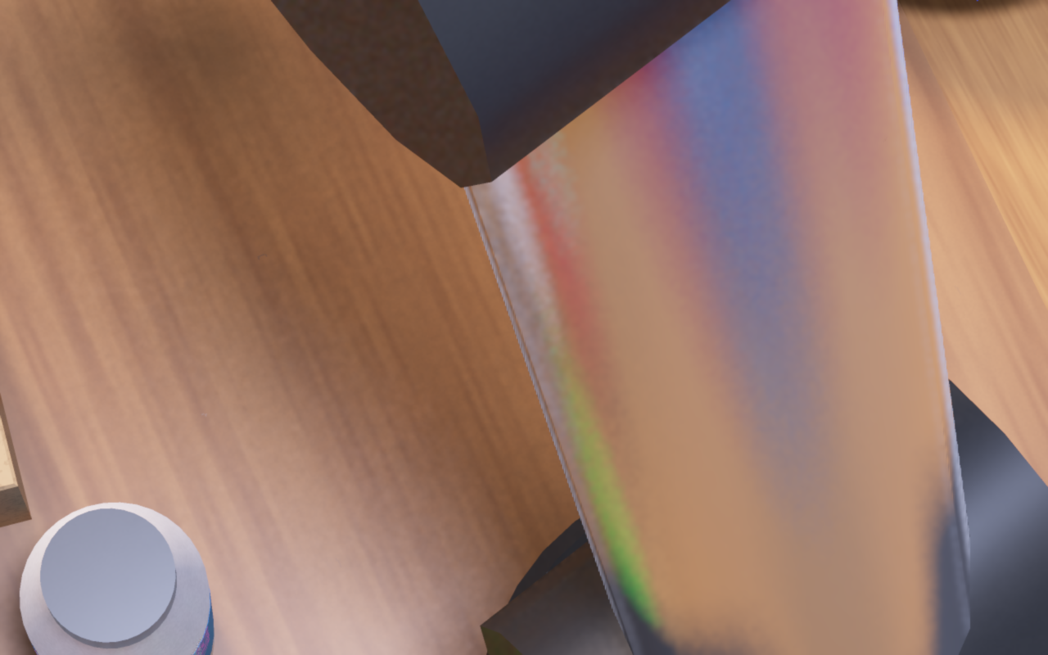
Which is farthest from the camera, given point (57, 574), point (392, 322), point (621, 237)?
point (392, 322)

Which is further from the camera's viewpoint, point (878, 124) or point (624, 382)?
point (624, 382)

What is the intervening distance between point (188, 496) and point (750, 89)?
18.73 inches

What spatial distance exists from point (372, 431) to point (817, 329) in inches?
15.71

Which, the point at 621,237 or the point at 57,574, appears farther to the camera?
the point at 57,574

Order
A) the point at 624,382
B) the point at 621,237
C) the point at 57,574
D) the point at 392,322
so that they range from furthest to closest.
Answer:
1. the point at 392,322
2. the point at 57,574
3. the point at 624,382
4. the point at 621,237

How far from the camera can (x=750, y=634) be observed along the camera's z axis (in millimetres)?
734

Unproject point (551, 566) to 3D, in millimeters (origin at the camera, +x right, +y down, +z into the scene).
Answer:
(7, 59, 985)

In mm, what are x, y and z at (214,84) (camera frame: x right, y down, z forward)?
(-80, -63, 1039)

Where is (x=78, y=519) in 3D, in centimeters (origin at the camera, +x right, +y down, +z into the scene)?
(-9.9, 4.3, 89.0)

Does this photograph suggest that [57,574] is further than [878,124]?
Yes

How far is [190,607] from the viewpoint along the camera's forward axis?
91.5cm

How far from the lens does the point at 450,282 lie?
3.388ft

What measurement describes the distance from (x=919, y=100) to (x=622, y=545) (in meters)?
0.35

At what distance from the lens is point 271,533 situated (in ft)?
3.34

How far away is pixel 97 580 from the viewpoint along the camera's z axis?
88.7 centimetres

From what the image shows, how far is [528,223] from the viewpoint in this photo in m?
0.60

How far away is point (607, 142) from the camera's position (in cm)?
56.8

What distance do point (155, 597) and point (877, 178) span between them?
31.4 centimetres

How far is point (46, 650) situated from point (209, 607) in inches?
1.59

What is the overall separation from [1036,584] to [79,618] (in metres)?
0.22

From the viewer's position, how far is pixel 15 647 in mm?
1008

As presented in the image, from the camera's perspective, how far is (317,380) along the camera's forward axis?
1.03 m
